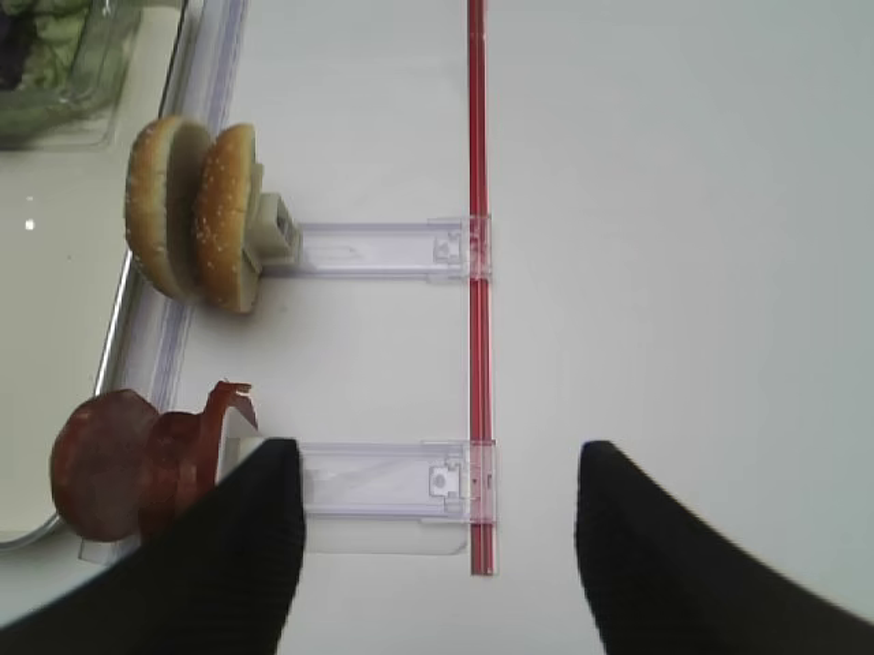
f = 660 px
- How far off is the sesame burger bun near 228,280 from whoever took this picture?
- It's about 305 mm away.
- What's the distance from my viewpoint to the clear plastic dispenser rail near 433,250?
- It's 377 mm away.
